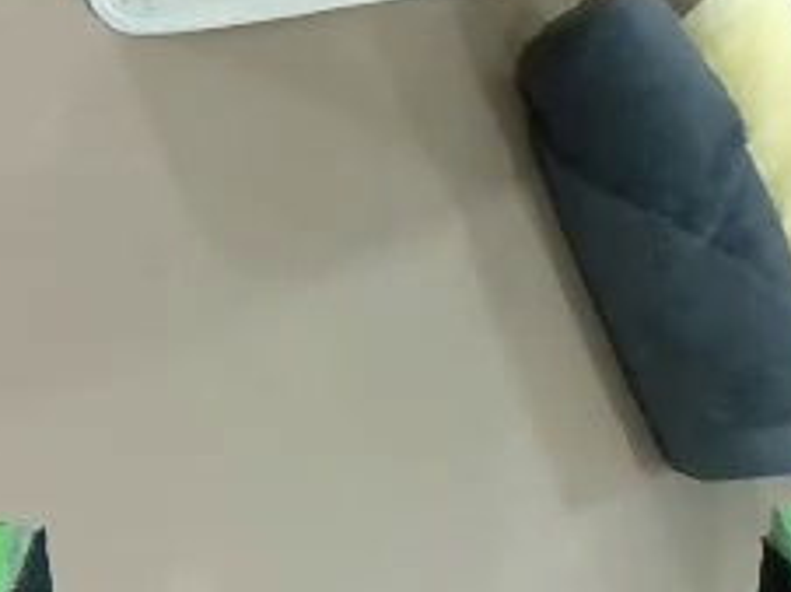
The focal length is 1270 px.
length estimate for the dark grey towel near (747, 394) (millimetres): 215
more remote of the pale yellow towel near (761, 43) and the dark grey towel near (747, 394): pale yellow towel
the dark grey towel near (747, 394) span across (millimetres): 87
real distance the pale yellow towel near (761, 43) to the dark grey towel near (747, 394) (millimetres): 217
